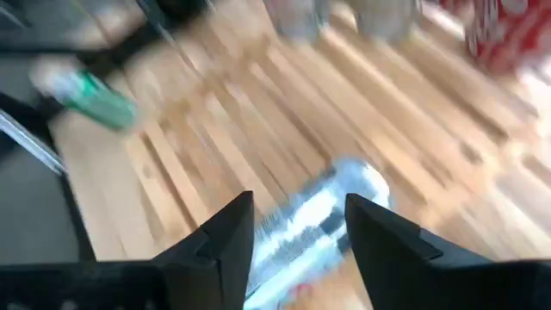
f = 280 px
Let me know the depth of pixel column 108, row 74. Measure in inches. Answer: 22.5 in
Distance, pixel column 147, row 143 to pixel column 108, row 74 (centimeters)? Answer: 37.9 cm
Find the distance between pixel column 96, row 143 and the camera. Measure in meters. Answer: 0.536 m
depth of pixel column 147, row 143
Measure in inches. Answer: 11.7 in
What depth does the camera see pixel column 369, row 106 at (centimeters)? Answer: 24.4 cm
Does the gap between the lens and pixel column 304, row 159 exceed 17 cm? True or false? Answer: true
